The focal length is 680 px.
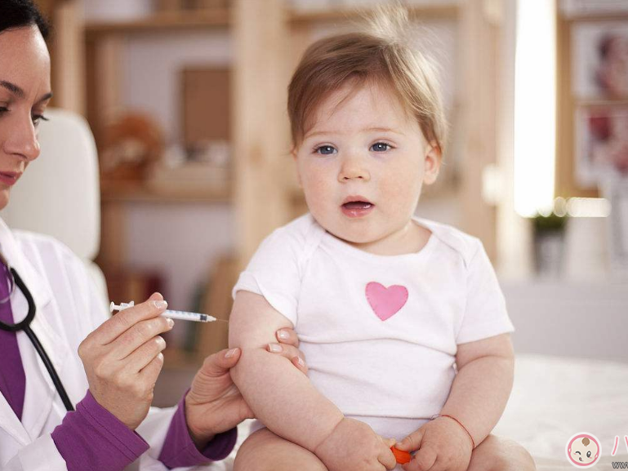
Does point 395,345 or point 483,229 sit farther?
point 483,229

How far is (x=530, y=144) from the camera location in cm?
321

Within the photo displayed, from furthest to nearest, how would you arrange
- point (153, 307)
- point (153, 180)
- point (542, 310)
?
point (153, 180)
point (542, 310)
point (153, 307)

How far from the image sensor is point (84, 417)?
3.11 ft

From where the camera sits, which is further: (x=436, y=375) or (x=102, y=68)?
(x=102, y=68)

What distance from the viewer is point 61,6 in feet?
10.8

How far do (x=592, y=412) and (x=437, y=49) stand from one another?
0.79m

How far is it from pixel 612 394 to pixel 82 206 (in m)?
1.37

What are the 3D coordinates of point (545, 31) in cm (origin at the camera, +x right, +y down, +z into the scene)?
(107, -94, 316)

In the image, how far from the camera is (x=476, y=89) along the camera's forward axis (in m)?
2.73

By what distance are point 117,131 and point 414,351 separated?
271 centimetres

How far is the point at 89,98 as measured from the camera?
3593 millimetres

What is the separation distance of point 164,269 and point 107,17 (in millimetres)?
1344

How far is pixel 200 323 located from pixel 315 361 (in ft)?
7.52

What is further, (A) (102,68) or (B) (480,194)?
(A) (102,68)

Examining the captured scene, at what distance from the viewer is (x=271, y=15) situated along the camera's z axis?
306 centimetres

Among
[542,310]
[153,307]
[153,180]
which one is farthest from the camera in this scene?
[153,180]

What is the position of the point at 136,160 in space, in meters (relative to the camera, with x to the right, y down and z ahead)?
(-0.89, -0.38, 3.40)

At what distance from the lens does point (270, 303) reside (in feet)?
3.27

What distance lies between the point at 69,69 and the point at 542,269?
235 centimetres

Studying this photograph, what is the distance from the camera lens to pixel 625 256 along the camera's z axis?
2.72m

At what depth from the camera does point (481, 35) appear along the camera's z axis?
9.04 feet

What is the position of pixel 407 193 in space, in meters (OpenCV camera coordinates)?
(0.14, -0.06, 1.06)
